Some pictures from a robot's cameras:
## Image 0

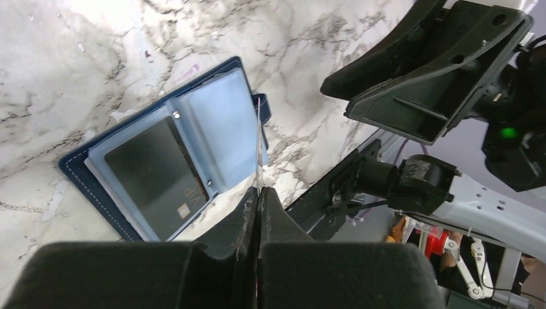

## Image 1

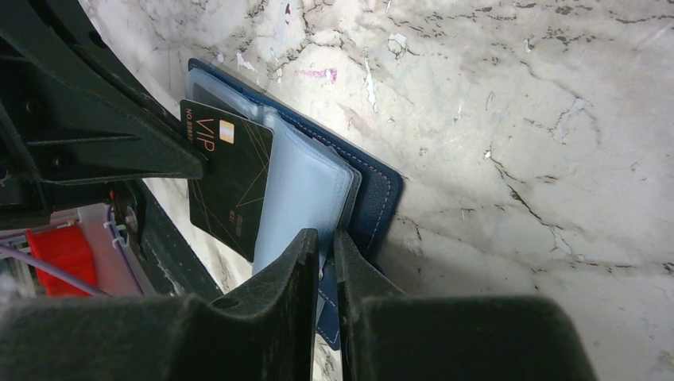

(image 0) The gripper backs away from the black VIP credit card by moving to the right.
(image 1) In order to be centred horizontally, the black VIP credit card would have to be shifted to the right.
